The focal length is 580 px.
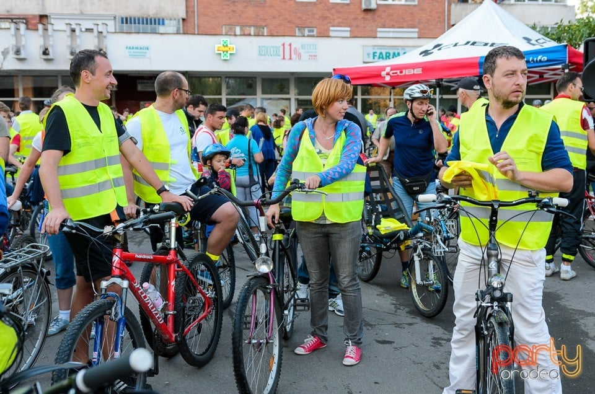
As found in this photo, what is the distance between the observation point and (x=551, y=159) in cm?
306

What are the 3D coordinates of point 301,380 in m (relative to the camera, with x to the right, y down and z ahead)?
(0.03, 1.29, 4.05)

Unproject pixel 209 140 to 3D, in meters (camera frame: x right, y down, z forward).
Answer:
(-1.09, -0.70, 7.13)

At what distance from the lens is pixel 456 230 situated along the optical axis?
20.6 feet

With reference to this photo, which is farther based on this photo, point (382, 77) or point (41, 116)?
point (382, 77)

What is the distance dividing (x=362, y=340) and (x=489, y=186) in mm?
2176

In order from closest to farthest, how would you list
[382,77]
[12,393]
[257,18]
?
[12,393]
[382,77]
[257,18]

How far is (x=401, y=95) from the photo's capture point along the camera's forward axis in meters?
27.6

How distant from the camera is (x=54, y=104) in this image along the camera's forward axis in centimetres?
367

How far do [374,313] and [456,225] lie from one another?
1.53 metres

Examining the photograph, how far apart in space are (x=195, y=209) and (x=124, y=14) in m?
24.6

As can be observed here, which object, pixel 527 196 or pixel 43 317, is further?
pixel 43 317

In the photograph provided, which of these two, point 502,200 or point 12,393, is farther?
point 502,200

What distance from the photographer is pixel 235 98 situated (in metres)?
26.7

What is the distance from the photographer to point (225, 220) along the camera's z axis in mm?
4840

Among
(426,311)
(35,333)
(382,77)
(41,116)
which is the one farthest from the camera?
(382,77)

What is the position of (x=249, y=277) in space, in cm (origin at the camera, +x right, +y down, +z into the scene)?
(-31, 51, 367)

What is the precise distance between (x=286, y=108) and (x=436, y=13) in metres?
9.20

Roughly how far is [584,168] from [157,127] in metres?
4.74

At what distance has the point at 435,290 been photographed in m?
5.33

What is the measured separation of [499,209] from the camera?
3158 mm

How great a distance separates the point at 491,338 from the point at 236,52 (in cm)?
2278

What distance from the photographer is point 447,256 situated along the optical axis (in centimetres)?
625
